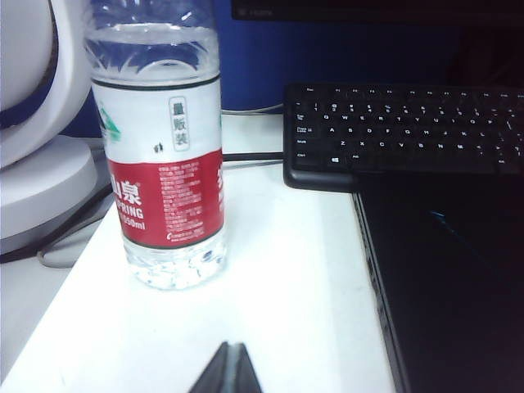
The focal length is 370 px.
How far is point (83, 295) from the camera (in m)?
0.224
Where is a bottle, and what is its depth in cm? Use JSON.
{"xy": [151, 49], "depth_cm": 16.2}
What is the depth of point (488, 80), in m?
0.438
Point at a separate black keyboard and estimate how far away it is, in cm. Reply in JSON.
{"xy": [346, 131], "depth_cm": 37.3}
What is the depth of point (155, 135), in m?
0.178
